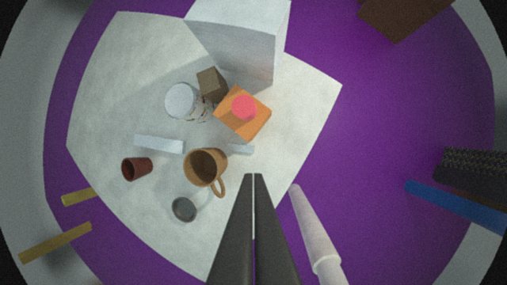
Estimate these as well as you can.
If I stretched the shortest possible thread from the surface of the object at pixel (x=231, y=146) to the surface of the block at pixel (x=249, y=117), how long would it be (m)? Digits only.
0.011
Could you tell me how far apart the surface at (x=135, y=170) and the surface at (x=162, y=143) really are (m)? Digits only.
0.102
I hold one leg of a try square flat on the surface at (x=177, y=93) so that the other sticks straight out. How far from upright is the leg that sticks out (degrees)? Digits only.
0
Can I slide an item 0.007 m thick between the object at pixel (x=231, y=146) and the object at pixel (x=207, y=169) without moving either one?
Yes.
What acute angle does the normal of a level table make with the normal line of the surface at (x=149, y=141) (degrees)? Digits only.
0
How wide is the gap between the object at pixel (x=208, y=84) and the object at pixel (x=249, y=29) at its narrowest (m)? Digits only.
0.025
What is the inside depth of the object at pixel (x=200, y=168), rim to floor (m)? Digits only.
0.083
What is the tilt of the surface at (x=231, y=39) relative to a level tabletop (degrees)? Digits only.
90
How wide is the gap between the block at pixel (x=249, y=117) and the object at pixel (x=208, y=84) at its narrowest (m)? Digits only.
0.012
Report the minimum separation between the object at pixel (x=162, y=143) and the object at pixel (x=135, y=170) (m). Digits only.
0.029
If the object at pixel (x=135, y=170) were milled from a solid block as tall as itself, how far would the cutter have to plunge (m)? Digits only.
0.078
